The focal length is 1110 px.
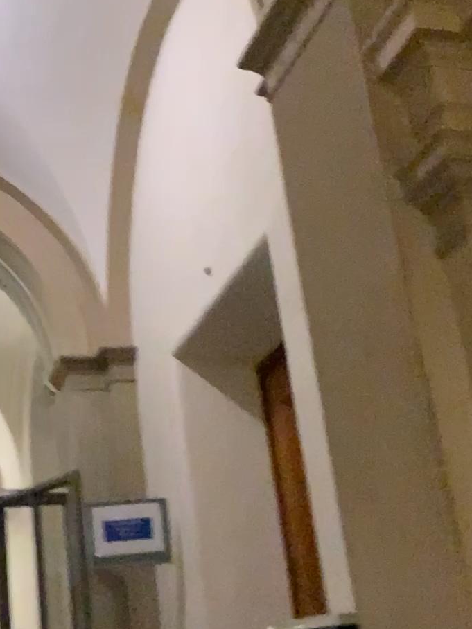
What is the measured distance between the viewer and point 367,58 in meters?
3.91

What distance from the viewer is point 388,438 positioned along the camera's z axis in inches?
143

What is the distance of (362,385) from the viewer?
381cm

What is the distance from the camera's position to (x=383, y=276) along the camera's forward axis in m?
3.71

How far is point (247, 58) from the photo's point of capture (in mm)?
4664

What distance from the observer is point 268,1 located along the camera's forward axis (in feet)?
14.8
